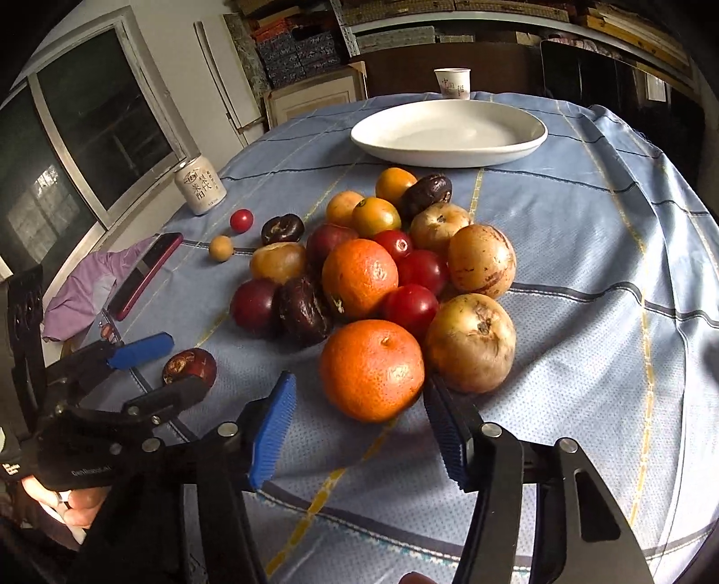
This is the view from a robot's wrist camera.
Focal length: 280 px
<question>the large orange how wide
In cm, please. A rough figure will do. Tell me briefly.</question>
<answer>About 4 cm, judging by the image.</answer>
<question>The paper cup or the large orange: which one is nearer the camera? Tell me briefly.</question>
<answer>Closer: the large orange</answer>
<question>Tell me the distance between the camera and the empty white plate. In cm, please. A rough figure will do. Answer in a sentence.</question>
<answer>It's roughly 32 cm from the lens.</answer>
